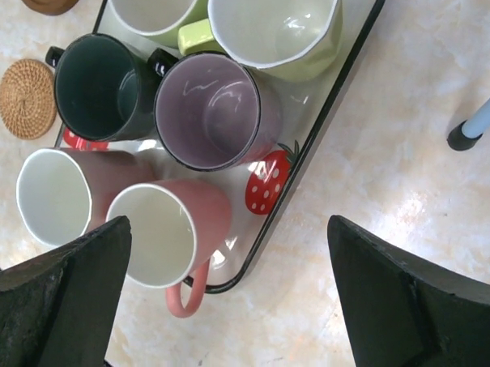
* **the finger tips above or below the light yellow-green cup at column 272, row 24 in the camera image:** below
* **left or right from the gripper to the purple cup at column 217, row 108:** left
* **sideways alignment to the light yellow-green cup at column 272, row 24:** 4cm right
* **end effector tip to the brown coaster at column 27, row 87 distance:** 40cm
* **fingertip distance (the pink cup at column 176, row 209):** 14cm
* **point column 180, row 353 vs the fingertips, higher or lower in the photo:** lower
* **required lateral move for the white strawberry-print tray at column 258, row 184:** right
